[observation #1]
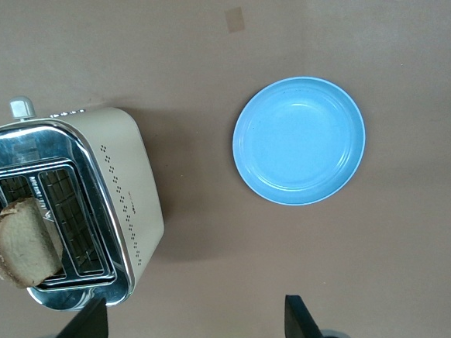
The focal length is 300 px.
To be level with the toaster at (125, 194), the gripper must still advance 0.229 meters.
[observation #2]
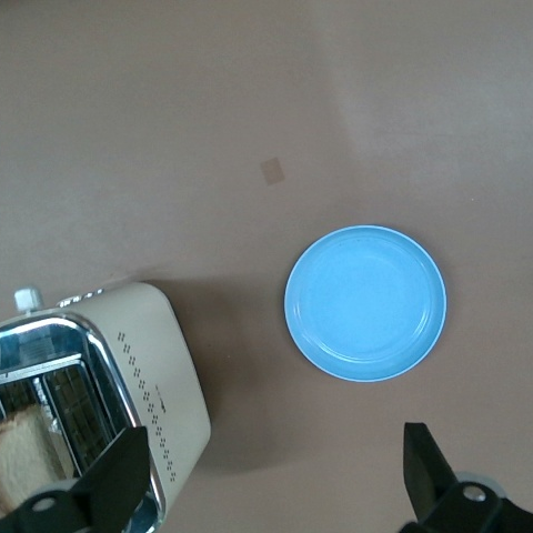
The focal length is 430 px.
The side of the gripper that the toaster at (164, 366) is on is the left.
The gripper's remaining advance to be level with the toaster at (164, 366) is 0.322 meters.
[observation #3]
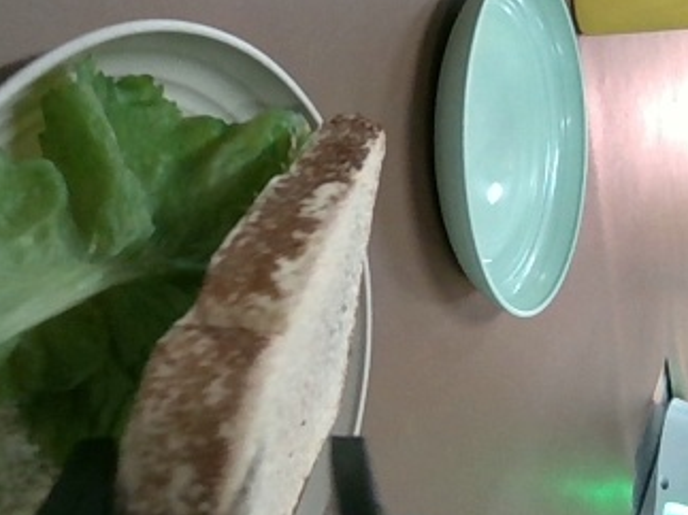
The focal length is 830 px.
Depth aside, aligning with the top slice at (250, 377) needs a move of 0.006 meters right and 0.029 meters up.
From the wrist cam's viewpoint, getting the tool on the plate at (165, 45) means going up.
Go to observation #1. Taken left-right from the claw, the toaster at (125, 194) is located 0.108 meters left.
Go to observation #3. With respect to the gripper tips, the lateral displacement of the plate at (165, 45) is 0.023 meters left.
